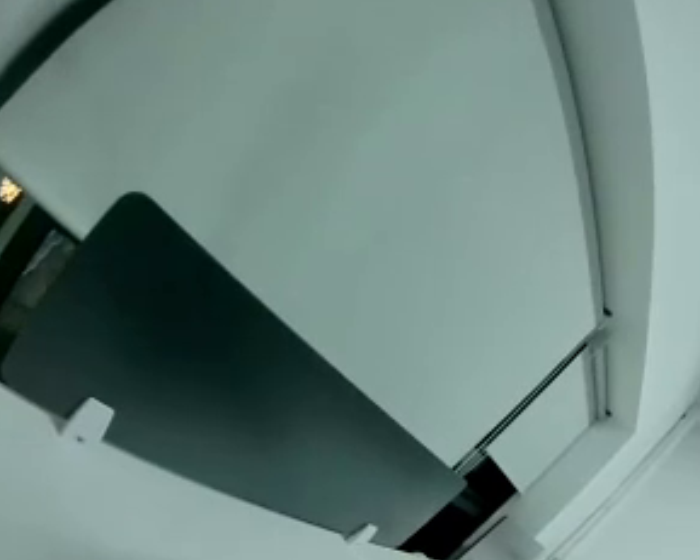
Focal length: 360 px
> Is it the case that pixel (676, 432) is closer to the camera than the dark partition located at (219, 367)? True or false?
False
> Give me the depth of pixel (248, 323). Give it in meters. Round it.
0.41
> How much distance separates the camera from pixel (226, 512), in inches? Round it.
17
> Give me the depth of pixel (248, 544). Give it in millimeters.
406
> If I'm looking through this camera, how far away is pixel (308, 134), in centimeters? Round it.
54
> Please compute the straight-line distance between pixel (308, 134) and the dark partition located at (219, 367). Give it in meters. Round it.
0.33
